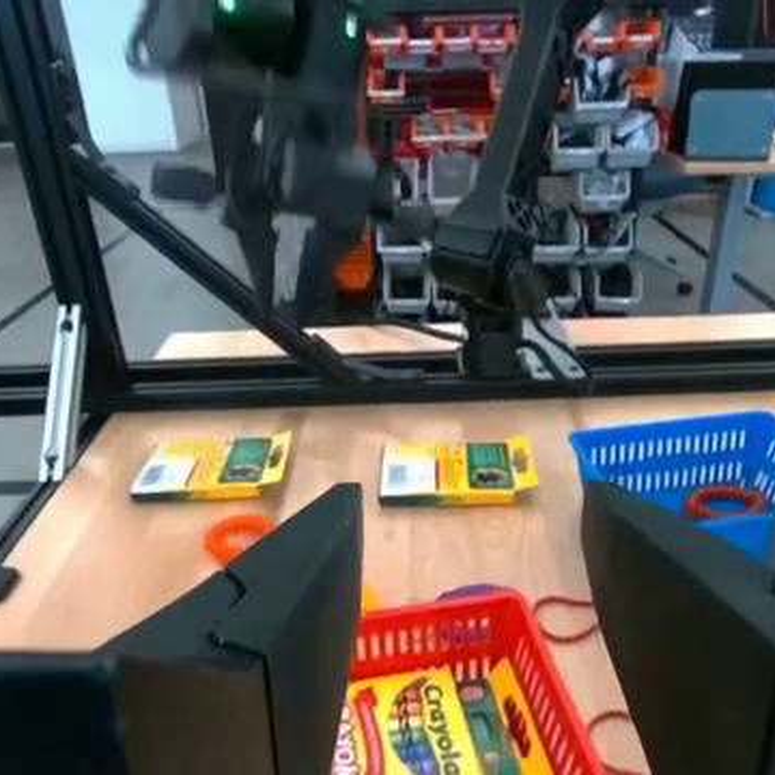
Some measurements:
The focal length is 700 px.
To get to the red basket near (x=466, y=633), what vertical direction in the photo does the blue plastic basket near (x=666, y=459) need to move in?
down
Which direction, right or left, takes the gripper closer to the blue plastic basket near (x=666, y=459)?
right
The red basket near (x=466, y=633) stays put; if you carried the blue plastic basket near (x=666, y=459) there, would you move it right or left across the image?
left
